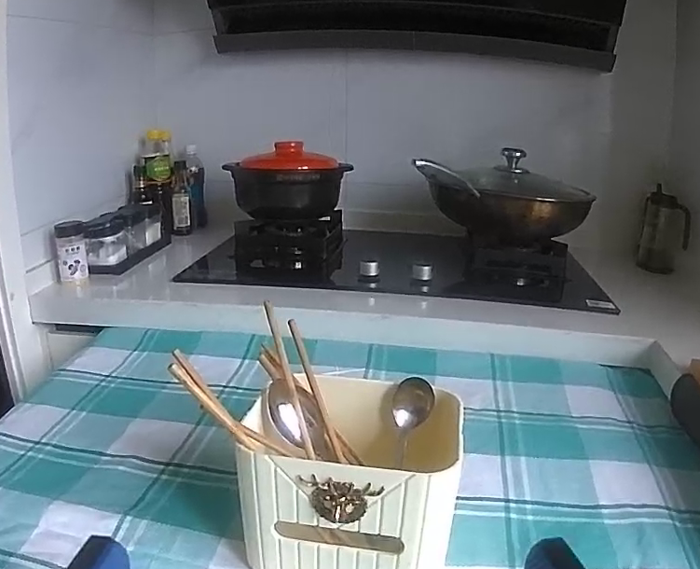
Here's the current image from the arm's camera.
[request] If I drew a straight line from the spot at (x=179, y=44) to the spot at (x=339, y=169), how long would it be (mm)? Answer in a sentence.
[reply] The spot at (x=179, y=44) and the spot at (x=339, y=169) are 604 millimeters apart.
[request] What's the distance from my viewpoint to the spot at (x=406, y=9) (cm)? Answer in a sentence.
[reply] In this image, the depth of the spot at (x=406, y=9) is roughly 112 centimeters.
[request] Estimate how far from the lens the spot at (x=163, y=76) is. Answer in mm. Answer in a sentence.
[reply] The depth of the spot at (x=163, y=76) is 1338 millimeters.
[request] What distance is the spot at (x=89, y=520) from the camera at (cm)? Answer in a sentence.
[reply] From where the picture was taken, the spot at (x=89, y=520) is about 46 centimeters away.
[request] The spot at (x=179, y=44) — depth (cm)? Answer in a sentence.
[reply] Measured from the camera, the spot at (x=179, y=44) is 131 centimeters away.
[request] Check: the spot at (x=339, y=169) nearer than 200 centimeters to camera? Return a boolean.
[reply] True
